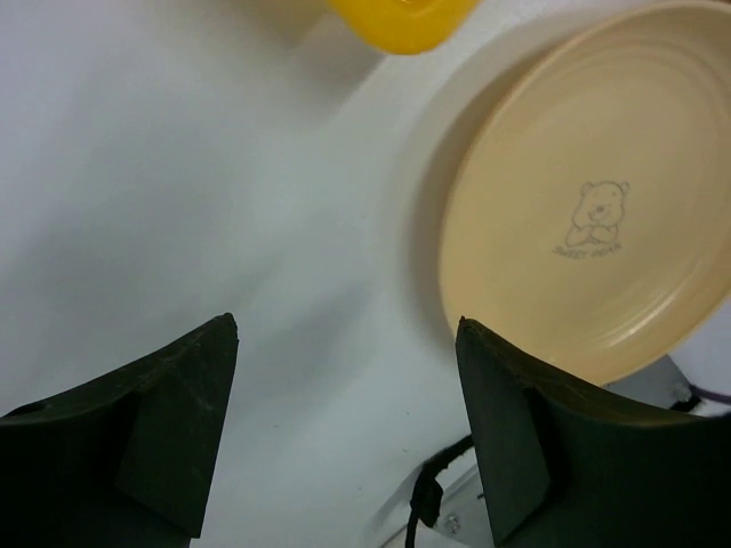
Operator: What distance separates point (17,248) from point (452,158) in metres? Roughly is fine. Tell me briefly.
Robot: Close to 0.19 m.
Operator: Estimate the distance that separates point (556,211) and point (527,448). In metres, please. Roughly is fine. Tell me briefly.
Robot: approx 0.17 m
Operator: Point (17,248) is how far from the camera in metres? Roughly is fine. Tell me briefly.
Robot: Roughly 0.18 m.
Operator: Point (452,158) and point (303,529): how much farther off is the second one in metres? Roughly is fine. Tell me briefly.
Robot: Estimated 0.09 m.
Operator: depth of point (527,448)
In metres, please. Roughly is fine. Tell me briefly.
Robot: Maybe 0.08 m.
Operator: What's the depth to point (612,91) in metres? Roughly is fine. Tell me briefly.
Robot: 0.21 m.
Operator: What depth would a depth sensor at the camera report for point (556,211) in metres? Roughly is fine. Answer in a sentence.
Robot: The camera is 0.23 m from point (556,211).
